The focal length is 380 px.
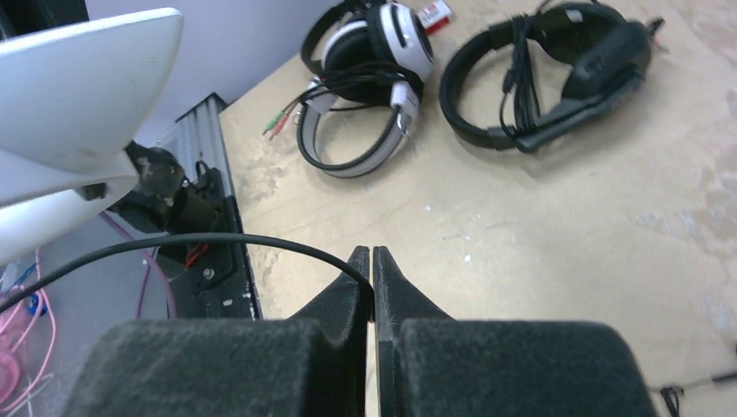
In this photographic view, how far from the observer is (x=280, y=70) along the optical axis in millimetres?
645

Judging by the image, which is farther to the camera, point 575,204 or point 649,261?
point 575,204

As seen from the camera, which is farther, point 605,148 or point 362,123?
point 362,123

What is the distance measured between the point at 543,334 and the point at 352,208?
1.362 feet

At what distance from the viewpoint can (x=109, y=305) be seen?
554mm

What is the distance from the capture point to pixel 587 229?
12.66 inches

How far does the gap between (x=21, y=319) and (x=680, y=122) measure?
88.1cm

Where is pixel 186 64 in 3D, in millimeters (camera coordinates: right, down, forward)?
(-326, -259, 644)

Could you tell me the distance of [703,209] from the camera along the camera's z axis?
29.1 centimetres

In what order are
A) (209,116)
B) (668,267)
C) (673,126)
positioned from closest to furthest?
1. (668,267)
2. (673,126)
3. (209,116)

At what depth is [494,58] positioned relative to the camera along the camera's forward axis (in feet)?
1.47

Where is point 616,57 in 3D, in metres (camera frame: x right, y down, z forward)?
(0.199, -0.130, 0.308)

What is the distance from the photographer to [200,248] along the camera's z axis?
1.682 ft

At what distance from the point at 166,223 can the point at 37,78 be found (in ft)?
1.39

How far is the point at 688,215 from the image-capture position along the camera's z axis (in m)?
0.29

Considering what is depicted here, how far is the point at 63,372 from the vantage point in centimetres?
53.1

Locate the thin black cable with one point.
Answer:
(217, 239)

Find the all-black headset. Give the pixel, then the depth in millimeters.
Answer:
(548, 70), 409 millimeters

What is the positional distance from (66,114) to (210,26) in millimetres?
631

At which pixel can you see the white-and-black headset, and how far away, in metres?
(374, 61), 0.415 metres
